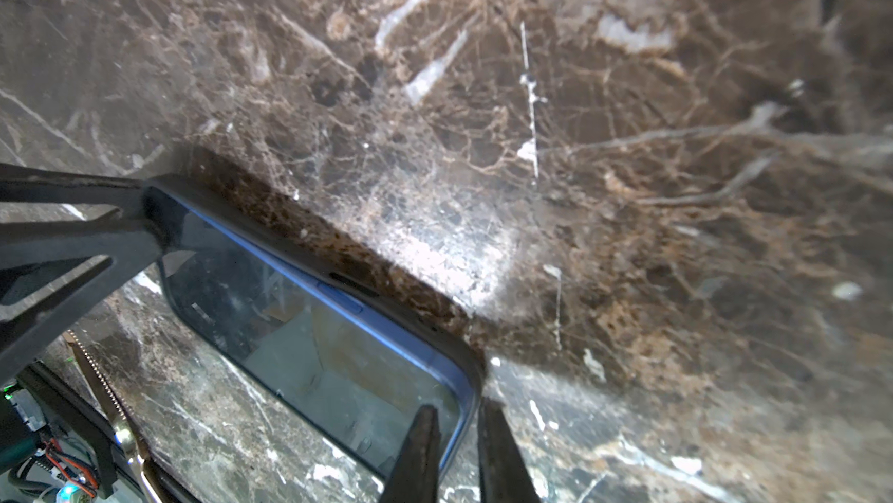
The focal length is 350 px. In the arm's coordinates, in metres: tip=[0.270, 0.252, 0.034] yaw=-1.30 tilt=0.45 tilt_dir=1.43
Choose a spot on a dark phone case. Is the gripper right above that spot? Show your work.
Dark phone case: pixel (341, 282)
Where the gripper would land: (469, 395)
Error right in the image ≈ -0.047 m
Error up in the image ≈ 0.025 m
Image right, in the arm's axes = (cos(yaw), sin(yaw)) = (cos(-1.30), sin(-1.30)) = (0.267, -0.964)
Image up, in the arm's axes = (-sin(yaw), cos(yaw)) = (0.964, 0.267)
Move = error right × image right + error up × image up = -0.047 × (0.267, -0.964) + 0.025 × (0.964, 0.267) = (0.012, 0.052) m
New position = tip + move = (0.270, 0.252) + (0.012, 0.052) = (0.282, 0.304) m
Distance to move = √(0.012² + 0.052²) = 0.053 m
Lined up (within 0.02 m)? 0.053 ≥ 0.02, so no
